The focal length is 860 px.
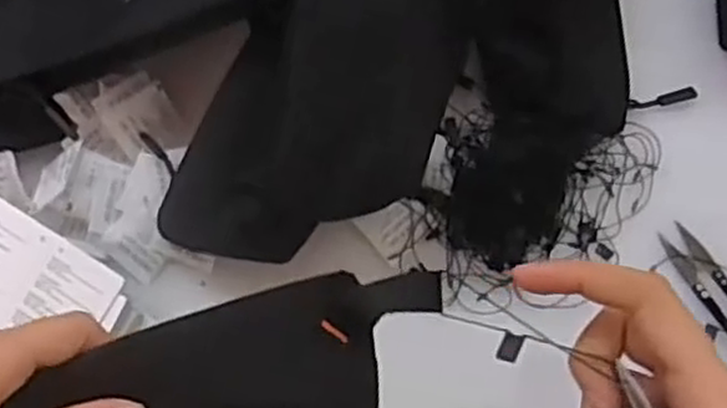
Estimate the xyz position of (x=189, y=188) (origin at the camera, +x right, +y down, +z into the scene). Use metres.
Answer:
(-0.103, -0.010, 0.511)

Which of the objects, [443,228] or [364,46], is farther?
[443,228]

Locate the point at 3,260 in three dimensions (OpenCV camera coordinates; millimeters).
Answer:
(-213, 33, 509)

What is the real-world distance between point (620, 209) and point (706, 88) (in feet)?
0.316

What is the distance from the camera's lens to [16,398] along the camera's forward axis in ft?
1.020

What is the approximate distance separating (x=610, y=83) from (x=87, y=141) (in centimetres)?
32.9

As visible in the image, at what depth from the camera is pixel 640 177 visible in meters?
0.537

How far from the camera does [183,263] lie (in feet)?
1.764

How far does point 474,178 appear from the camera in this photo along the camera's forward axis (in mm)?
533

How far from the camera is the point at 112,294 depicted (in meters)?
0.498

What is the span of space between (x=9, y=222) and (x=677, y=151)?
0.412m

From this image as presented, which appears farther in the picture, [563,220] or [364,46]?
[563,220]

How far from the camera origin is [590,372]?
0.996 ft

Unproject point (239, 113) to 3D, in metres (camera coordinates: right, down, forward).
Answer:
(-0.071, -0.052, 0.491)

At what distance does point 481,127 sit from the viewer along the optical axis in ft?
1.766

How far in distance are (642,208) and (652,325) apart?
0.271 m

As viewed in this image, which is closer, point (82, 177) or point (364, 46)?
point (364, 46)

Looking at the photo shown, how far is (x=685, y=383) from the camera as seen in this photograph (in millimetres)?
272

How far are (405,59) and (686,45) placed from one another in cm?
21.2

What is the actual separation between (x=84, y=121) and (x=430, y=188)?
0.223 meters

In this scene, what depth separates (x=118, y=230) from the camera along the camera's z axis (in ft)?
1.729
